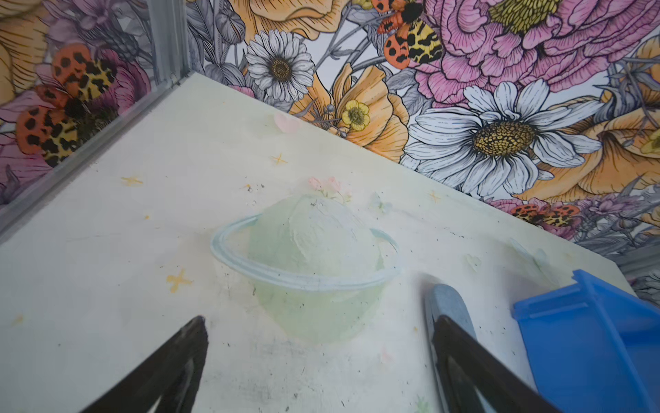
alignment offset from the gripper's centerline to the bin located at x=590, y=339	33 cm to the right, then 19 cm down
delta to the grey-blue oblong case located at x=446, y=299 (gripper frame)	17 cm to the right, then 16 cm down, then 16 cm forward
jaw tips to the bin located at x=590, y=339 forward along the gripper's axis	12 cm
